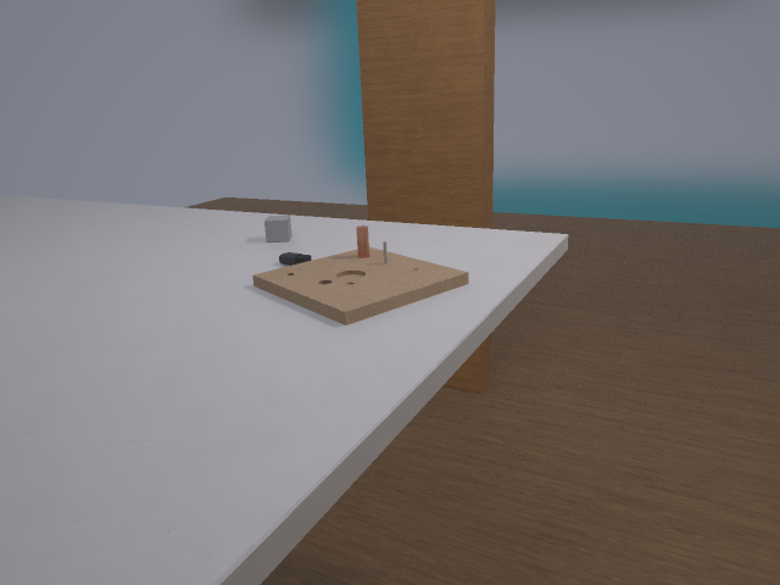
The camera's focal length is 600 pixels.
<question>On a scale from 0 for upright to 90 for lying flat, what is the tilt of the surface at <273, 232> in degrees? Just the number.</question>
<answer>0</answer>
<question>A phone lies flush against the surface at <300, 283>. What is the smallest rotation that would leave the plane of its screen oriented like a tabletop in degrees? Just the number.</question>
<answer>0</answer>
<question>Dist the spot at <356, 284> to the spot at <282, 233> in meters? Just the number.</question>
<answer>0.347</answer>
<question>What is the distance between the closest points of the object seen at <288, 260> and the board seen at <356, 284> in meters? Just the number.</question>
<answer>0.024</answer>
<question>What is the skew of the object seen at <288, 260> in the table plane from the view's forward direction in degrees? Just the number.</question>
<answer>62</answer>
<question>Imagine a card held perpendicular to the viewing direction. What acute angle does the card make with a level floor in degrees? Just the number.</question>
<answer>71</answer>
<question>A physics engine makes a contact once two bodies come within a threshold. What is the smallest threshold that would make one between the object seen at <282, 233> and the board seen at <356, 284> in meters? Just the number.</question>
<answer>0.185</answer>
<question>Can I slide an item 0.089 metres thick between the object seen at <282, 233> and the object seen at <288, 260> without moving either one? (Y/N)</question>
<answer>Y.</answer>
